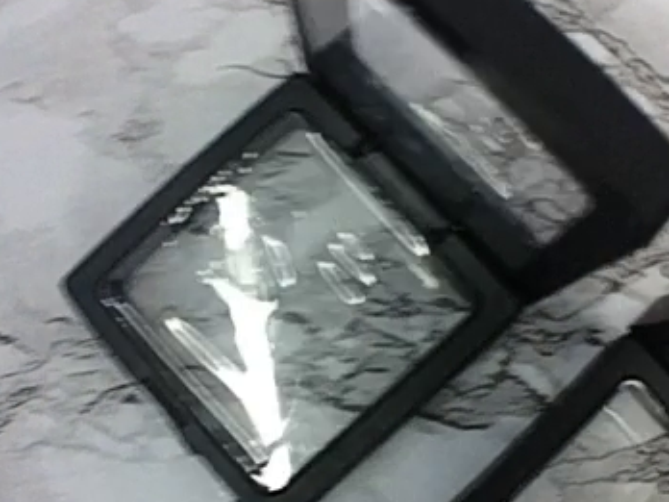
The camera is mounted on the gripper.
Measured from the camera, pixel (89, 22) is 6.2 inches away.
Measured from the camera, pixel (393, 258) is 5.4 inches away.
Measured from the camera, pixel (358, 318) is 5.4 inches away.
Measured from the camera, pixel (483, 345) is 5.1 inches away.
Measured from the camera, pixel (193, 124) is 5.9 inches away.
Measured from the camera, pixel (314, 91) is 5.5 inches away.
